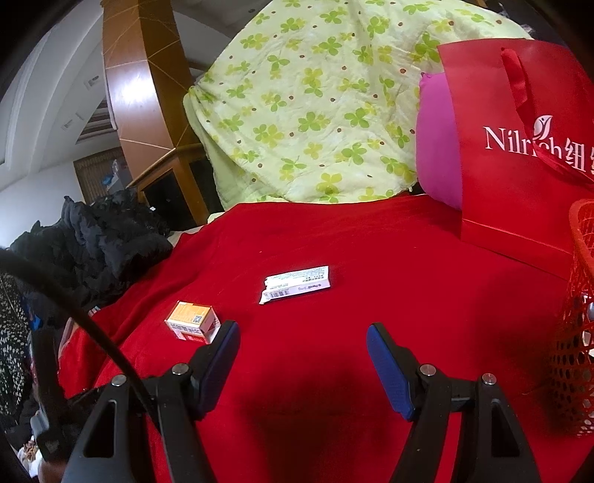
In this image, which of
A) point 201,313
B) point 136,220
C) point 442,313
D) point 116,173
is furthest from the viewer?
point 116,173

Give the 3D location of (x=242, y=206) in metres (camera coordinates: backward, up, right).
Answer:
(-0.700, 0.179, -0.186)

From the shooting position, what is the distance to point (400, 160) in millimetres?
728

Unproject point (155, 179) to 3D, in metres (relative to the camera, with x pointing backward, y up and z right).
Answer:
(-0.896, 0.403, -0.707)

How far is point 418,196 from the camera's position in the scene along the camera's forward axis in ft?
1.929

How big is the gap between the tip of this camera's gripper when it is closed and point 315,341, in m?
0.153

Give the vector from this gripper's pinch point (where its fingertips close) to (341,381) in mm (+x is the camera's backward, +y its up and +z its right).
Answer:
(-80, -85, 40)

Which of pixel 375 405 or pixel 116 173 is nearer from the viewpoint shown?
pixel 375 405

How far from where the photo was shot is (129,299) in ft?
1.675

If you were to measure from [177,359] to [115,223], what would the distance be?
2.047 feet

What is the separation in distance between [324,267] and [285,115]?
0.778 m

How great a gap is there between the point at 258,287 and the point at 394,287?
248 millimetres

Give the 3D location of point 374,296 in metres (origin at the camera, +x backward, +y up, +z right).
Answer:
(-0.298, -0.047, 0.099)

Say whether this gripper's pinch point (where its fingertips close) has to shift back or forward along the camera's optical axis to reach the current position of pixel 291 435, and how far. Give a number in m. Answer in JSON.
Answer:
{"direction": "forward", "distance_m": 0.039}

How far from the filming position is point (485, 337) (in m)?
0.175

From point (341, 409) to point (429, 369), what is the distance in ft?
0.464

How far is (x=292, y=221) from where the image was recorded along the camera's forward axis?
636 mm

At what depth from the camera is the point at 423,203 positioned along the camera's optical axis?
1.749ft

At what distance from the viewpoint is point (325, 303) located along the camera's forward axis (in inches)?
12.72

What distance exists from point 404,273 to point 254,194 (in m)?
0.849

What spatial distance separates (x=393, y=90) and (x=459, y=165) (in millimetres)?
450

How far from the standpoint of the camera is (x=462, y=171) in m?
0.263

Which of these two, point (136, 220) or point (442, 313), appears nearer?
point (442, 313)

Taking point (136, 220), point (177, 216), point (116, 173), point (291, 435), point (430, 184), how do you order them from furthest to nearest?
point (116, 173)
point (177, 216)
point (136, 220)
point (430, 184)
point (291, 435)

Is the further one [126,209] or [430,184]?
[126,209]

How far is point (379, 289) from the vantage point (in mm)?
305

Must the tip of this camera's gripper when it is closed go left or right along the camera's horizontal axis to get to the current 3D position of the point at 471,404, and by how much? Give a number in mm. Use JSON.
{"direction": "right", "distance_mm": 66}
